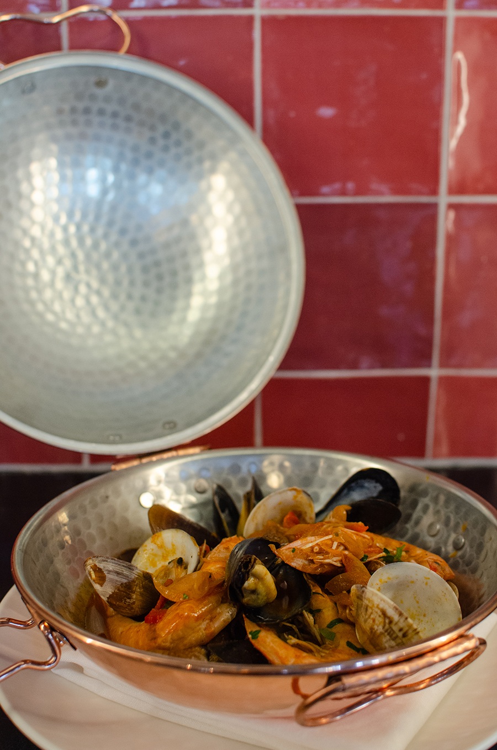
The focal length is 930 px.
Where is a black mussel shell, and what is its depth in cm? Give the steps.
Position in the image: (280, 574)
Opposite edges: (233, 547), (298, 612)
Size in pixels = √((298 - 233)² + (612 - 547)²) = 92 px
Actual size ≈ 4.6 cm
Depth = focal length · actual size / size in pixels = 930 · 4.6 / 92 = 46.5 cm
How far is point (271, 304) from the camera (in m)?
0.693
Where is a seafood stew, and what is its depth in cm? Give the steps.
Position in the image: (277, 580)
Opposite edges: (91, 595), (451, 570)
Size in pixels = √((451 - 91)² + (595 - 570)²) = 361 px
Actual size ≈ 18.8 cm
Depth = focal length · actual size / size in pixels = 930 · 18.8 / 361 = 48.4 cm
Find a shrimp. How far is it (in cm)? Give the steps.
Position in the image: (354, 541)
Opposite edges: (277, 549), (448, 565)
Size in pixels = √((448 - 277)² + (565 - 549)²) = 172 px
Actual size ≈ 9.4 cm
Depth = focal length · actual size / size in pixels = 930 · 9.4 / 172 = 50.8 cm
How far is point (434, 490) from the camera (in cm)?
56.7
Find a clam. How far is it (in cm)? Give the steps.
Position in the image: (402, 607)
Opposite edges: (355, 618), (455, 594)
Size in pixels = √((455 - 355)² + (618 - 594)²) = 103 px
Actual size ≈ 5.0 cm
Depth = focal length · actual size / size in pixels = 930 · 5.0 / 103 = 45.1 cm
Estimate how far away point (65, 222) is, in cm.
69.2
